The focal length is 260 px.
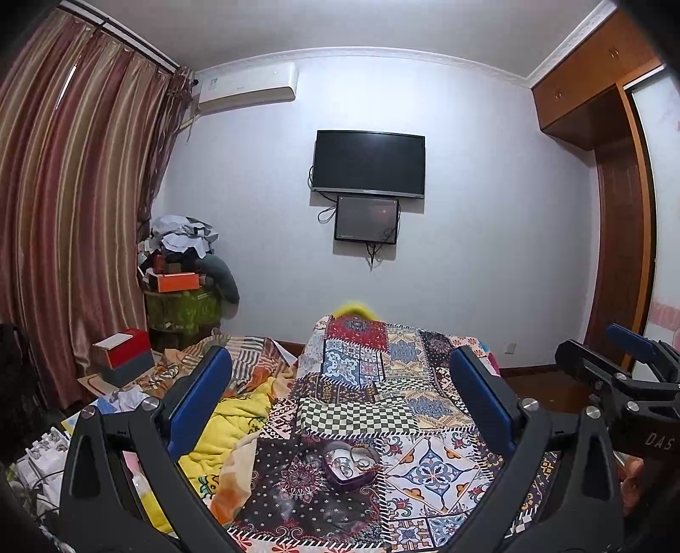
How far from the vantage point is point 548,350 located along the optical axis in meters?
1.660

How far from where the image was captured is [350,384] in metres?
0.765

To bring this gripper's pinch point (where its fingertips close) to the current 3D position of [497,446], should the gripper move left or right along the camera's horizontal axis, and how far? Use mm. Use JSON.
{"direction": "right", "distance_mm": 56}

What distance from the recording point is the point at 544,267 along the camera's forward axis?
159.1cm

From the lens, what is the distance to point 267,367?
108.6 centimetres

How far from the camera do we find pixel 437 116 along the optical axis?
155.0 centimetres

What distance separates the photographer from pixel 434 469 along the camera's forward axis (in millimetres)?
364

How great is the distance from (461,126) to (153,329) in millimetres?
2660

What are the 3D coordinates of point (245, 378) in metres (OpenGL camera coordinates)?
(-0.402, -0.437, -0.987)

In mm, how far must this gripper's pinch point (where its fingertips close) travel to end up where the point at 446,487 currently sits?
420

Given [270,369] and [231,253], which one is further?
[231,253]

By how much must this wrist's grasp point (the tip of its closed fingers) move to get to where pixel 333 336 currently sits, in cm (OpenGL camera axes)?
(-2.8, -19.4, -82.0)

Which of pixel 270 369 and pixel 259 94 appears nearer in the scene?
pixel 270 369

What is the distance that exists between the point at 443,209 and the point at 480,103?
97.4 centimetres

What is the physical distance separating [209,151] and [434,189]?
1752mm

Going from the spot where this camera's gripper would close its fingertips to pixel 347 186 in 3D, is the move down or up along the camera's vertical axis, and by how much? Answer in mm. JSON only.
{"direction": "up", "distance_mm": 598}

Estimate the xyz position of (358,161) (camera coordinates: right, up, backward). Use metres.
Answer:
(0.111, 0.737, -1.598)

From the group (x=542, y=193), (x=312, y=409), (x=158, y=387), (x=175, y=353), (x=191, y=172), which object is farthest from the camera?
(x=191, y=172)

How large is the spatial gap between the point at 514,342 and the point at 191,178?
292.3 cm

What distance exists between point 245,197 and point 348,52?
145.5cm

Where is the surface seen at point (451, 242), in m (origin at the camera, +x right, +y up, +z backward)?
(0.752, 0.215, -1.655)

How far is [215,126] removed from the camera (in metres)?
1.723

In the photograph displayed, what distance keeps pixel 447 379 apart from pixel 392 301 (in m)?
0.952

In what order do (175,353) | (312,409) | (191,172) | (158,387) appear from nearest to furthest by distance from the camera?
(312,409) < (158,387) < (175,353) < (191,172)

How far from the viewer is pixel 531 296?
5.358 ft

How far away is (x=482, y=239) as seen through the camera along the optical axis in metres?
1.628

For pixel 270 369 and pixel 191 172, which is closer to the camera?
pixel 270 369
